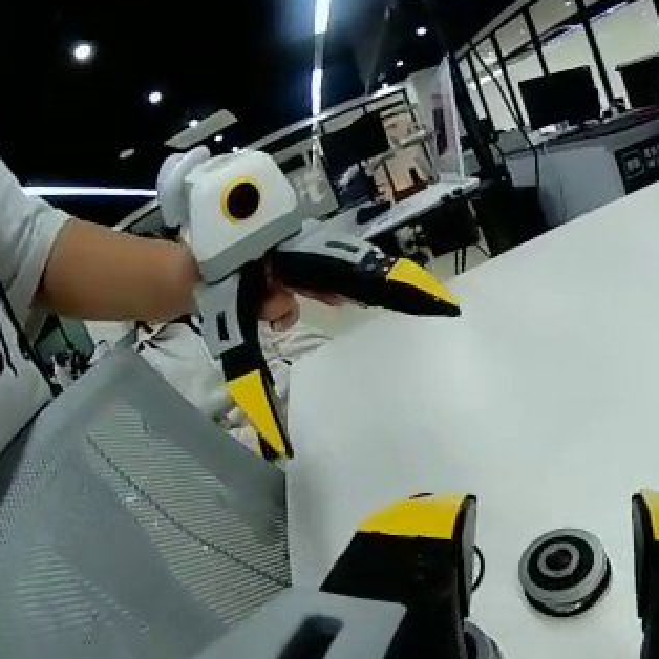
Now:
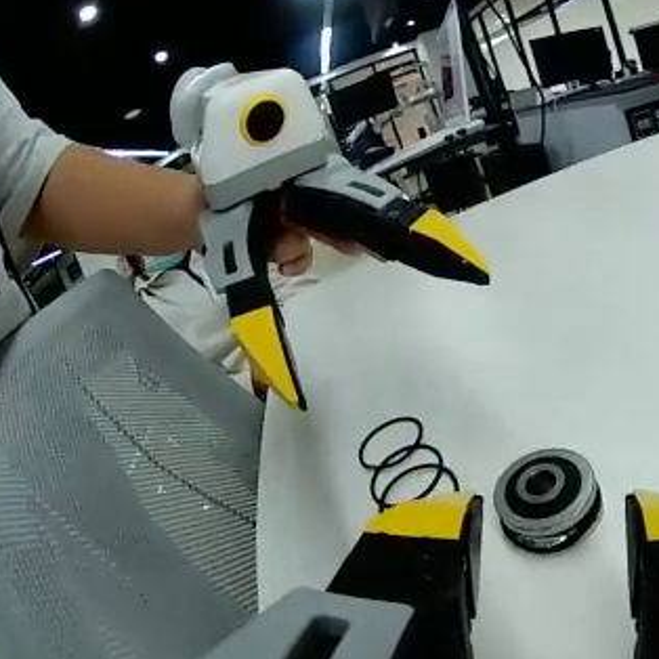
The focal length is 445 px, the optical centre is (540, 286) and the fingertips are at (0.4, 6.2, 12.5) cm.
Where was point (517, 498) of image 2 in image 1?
[538, 572]
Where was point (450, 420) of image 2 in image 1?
[455, 472]
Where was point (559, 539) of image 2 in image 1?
[576, 605]
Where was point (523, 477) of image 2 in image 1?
[543, 554]
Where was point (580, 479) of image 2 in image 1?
[592, 554]
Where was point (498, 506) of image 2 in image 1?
[521, 577]
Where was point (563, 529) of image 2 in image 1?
[579, 598]
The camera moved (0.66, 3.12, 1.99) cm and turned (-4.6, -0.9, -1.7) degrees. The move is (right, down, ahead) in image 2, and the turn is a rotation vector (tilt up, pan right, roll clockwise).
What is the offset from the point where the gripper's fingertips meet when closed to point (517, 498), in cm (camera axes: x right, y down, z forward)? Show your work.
In image 1: (538, 572)
Lens distortion: too large to triangulate
Estimated depth ≈ 16.2 cm
Right of the camera ≈ -0.9 cm
Down from the camera ≈ 8.4 cm
From the fingertips = (right, down, depth) - fingertips = (-0.9, 8.4, 16.2) - (0.4, 6.2, 12.5) = (-1.3, 2.2, 3.7) cm
Between the fingers? no
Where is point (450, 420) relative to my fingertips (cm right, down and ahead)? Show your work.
In image 1: (455, 472)
Lens distortion: too large to triangulate
Estimated depth ≈ 24.8 cm
Right of the camera ≈ -5.3 cm
Down from the camera ≈ 7.9 cm
From the fingertips = (right, down, depth) - fingertips = (-5.3, 7.9, 24.8) - (0.4, 6.2, 12.5) = (-5.7, 1.7, 12.3) cm
Between the fingers? no
